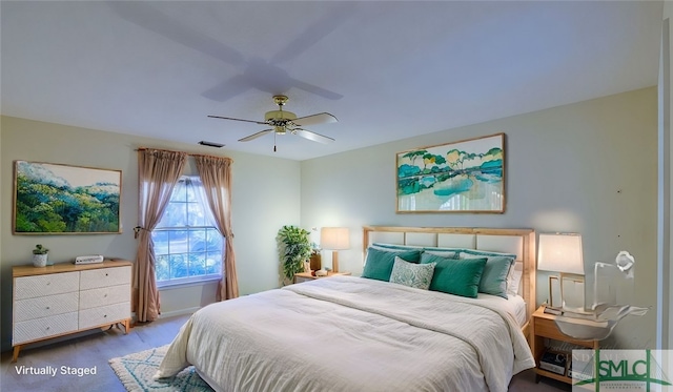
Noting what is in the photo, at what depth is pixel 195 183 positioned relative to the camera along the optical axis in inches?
187

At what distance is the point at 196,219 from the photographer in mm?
4836

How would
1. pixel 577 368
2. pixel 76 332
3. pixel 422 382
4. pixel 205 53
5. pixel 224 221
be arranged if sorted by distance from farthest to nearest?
1. pixel 224 221
2. pixel 76 332
3. pixel 577 368
4. pixel 205 53
5. pixel 422 382

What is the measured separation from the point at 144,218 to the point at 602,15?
483 centimetres

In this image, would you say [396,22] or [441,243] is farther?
[441,243]

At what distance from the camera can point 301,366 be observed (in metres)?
1.72

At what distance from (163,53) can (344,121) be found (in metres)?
1.92

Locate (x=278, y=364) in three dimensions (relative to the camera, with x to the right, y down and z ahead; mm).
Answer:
(-333, 960, 1821)

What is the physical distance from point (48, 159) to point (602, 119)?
5.66 meters

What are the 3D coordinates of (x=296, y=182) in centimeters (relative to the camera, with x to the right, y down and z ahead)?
(-76, -26, 598)

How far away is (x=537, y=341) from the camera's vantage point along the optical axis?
9.25ft

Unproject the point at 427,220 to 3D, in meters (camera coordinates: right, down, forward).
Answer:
(1.16, 0.31, 4.07)

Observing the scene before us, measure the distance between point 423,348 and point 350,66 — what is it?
6.19ft

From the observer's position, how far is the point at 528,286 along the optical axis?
316cm

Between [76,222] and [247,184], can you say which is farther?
[247,184]

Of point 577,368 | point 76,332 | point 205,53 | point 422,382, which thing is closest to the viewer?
point 422,382

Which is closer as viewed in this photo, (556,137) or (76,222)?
(556,137)

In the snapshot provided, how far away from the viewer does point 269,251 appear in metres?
5.54

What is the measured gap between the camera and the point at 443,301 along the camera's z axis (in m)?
2.78

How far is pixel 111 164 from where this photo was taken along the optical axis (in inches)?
158

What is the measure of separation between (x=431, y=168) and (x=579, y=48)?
2.13 metres

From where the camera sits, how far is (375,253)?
3.92 meters

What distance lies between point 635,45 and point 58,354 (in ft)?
17.9
